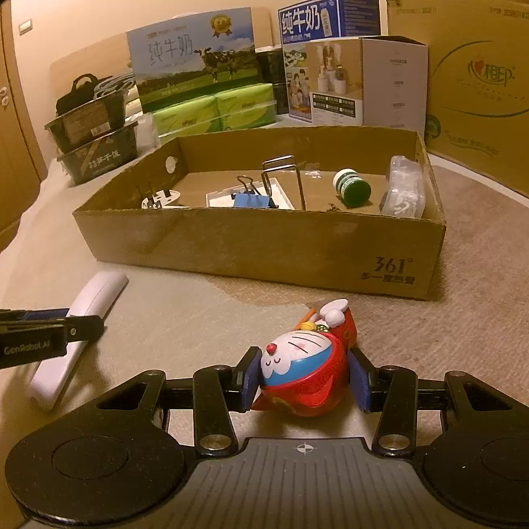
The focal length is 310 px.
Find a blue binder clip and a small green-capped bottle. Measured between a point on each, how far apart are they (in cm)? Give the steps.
Blue binder clip: at (253, 199), depth ≈ 29.3 cm
Small green-capped bottle: at (351, 189), depth ≈ 29.2 cm
Offset in the image plane ≈ 9.9 cm
Depth offset = 29.3 − 29.2 = 0.1 cm
Distance = √(offset in the image plane² + depth offset²) = √(9.9² + 0.1²) = 9.9 cm
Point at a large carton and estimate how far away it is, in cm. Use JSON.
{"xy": [528, 101], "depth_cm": 24.6}
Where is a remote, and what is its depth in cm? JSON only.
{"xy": [98, 293], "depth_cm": 21.9}
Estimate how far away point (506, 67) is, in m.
0.244
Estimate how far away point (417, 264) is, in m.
0.189
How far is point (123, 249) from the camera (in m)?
0.252
